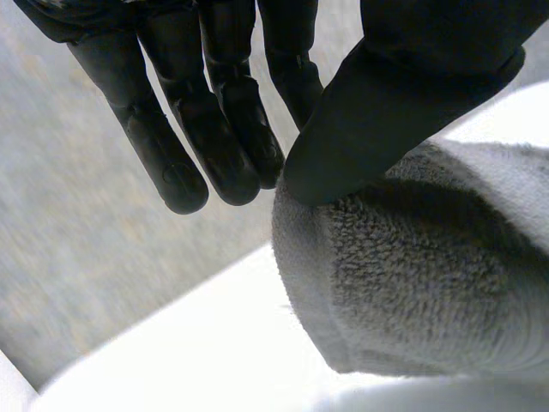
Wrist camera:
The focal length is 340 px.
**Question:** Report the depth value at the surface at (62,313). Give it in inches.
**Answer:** 22.0 in

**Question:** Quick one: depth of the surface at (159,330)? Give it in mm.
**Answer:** 533 mm

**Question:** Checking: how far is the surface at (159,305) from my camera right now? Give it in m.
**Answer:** 0.610 m

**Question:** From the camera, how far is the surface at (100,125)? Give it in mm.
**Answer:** 546 mm

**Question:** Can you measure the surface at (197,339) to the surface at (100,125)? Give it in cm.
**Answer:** 37.3 cm

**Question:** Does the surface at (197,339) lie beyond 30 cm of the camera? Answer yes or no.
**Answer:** yes

